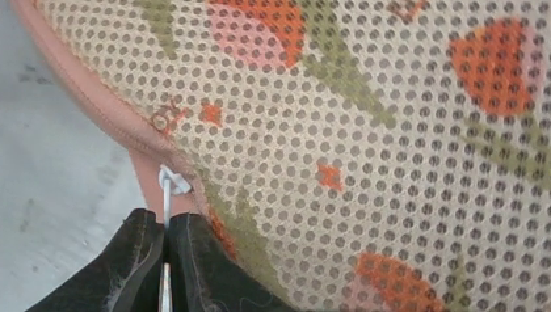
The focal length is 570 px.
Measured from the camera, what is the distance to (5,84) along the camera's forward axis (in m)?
0.23

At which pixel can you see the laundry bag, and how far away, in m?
(438, 36), 0.134 m

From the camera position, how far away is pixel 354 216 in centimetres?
12.8

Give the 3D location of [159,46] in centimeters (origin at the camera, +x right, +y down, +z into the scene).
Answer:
(-2.9, -2.7, 14.0)

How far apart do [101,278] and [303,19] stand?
79 millimetres

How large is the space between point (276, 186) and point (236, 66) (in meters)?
0.03

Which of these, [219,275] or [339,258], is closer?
[219,275]

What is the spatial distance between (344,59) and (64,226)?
0.13 metres

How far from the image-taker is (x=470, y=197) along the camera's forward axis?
0.13 metres

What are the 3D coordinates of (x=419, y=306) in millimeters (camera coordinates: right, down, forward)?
(29, 31, 123)

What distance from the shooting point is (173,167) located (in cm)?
13.8

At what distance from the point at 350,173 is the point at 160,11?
6.2 centimetres

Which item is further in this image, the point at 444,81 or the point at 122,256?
the point at 444,81

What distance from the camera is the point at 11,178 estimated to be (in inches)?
8.54

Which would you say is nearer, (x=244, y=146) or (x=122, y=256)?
(x=122, y=256)

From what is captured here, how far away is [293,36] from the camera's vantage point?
0.14 m

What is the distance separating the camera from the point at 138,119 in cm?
13.7

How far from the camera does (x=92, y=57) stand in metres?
0.14
